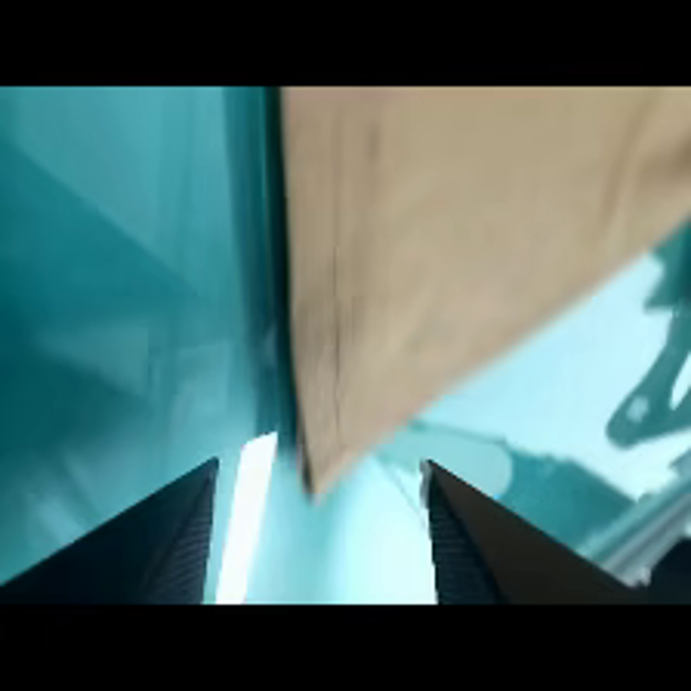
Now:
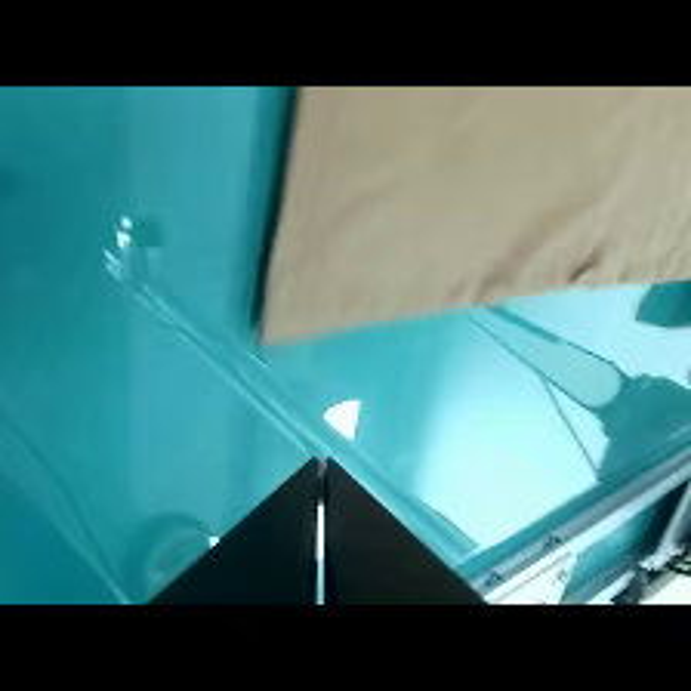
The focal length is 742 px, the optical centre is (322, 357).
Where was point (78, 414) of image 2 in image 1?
out of view
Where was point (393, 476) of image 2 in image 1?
out of view
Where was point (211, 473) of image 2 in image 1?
out of view
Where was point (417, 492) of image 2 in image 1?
out of view
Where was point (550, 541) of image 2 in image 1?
out of view
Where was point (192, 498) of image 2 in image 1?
out of view
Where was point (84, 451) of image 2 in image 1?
out of view
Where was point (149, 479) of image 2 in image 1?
out of view
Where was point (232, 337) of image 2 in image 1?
out of view
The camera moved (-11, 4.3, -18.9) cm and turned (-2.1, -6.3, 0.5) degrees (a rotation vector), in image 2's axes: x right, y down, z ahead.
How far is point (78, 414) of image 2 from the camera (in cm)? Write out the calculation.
Same point in image 1: out of view, so can't triangulate
Depth by eye ≈ 25.9 cm
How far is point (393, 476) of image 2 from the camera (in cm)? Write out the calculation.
Same point in image 1: out of view, so can't triangulate
Depth by eye ≈ 39.6 cm
